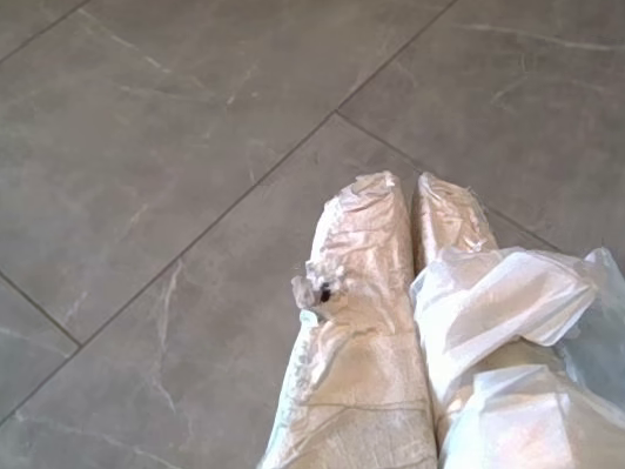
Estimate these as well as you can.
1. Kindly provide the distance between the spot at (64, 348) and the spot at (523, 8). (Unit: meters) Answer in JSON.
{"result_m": 0.746}
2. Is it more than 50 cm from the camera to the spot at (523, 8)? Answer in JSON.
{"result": true}
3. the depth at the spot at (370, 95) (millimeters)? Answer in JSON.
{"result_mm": 974}
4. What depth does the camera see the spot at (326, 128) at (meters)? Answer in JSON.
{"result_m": 0.948}
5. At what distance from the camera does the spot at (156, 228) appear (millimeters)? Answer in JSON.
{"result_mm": 878}
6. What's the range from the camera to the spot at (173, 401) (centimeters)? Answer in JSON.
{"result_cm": 76.3}
